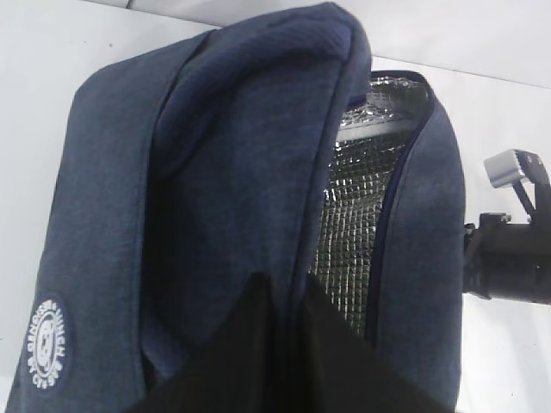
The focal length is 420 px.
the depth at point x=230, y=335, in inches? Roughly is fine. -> ~3 in.
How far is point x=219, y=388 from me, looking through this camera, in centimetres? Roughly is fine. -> ~7 cm.
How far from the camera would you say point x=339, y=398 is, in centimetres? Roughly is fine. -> ~6 cm.
